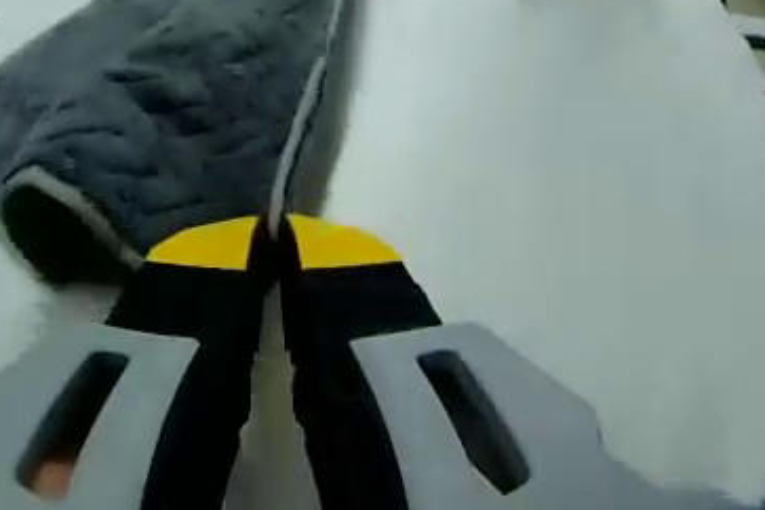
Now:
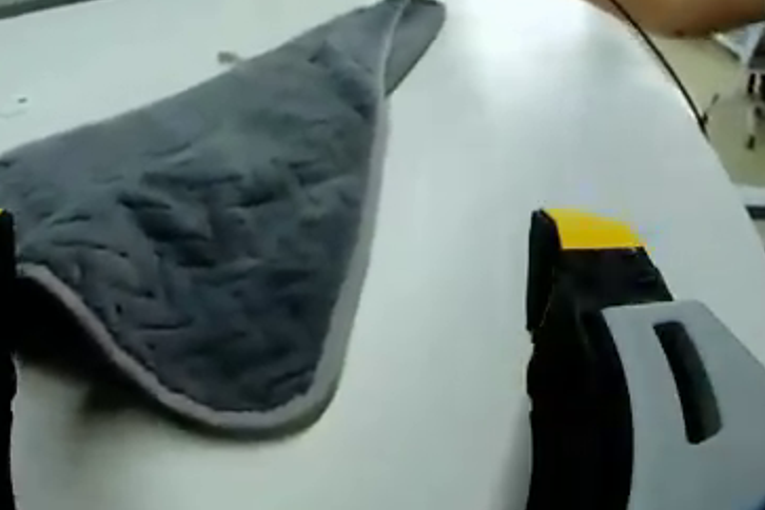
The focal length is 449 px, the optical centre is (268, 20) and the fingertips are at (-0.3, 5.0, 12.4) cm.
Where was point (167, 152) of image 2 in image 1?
[147, 25]
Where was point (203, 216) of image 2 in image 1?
[198, 80]
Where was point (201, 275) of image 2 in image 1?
[206, 142]
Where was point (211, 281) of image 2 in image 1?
[218, 148]
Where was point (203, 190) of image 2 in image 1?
[193, 53]
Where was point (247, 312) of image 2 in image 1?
[262, 179]
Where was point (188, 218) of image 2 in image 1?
[183, 84]
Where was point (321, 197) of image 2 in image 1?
[315, 39]
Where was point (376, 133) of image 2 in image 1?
out of view
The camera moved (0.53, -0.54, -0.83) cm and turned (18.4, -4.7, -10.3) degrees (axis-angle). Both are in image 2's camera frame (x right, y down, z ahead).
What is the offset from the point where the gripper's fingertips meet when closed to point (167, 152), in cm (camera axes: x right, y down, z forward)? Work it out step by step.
Same point in image 1: (147, 25)
Lens distortion: small
Corrected for the turn = (147, 25) rotated by (-18.4, 4.7, 10.3) degrees = (169, 153)
Parallax in x = 169 − 167 = 2 px, too small to triangulate
Depth ≈ 27.5 cm
Right of the camera ≈ -6.5 cm
Down from the camera ≈ 8.5 cm
From the fingertips = (right, down, depth) − fingertips = (-6.5, 8.5, 27.5) − (-0.3, 5.0, 12.4) = (-6.2, 3.5, 15.1) cm
Between the fingers? no
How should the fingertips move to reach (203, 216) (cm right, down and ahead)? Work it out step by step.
Same point in image 1: (198, 80)
Lens distortion: too large to triangulate
Depth ≈ 20.1 cm
Right of the camera ≈ -3.2 cm
Down from the camera ≈ 9.4 cm
From the fingertips = (right, down, depth) − fingertips = (-3.2, 9.4, 20.1) − (-0.3, 5.0, 12.4) = (-2.9, 4.4, 7.7) cm
Between the fingers? no
